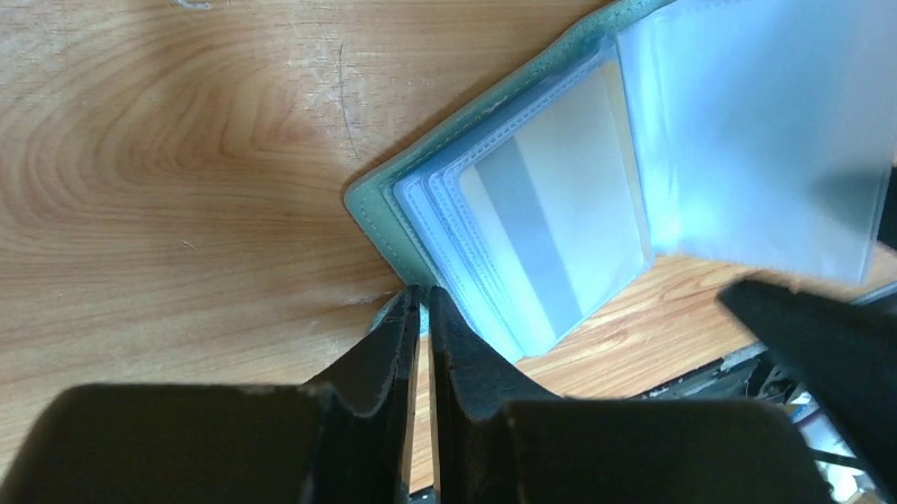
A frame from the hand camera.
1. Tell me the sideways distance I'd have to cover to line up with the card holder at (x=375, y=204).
left 0.5 inches
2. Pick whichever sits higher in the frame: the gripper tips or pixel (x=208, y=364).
the gripper tips
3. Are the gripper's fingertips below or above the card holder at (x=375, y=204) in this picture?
below
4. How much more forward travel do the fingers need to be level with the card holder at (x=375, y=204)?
0.2 inches
